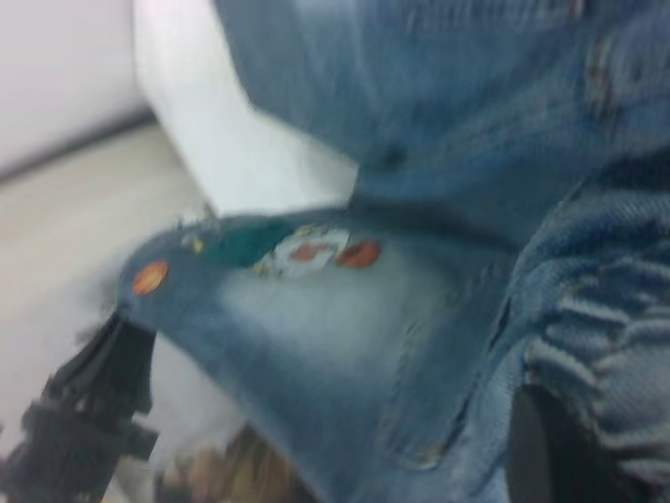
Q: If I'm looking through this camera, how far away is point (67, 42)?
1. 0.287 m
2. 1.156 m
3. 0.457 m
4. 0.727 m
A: 4. 0.727 m
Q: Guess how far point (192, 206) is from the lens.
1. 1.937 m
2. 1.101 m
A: 2. 1.101 m
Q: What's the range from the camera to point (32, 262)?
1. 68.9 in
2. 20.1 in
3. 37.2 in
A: 3. 37.2 in
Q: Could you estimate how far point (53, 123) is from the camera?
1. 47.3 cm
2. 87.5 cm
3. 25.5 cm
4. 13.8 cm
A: 2. 87.5 cm
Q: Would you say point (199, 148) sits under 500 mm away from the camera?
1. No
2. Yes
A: 1. No
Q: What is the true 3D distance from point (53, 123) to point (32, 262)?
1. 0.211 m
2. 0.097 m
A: 1. 0.211 m
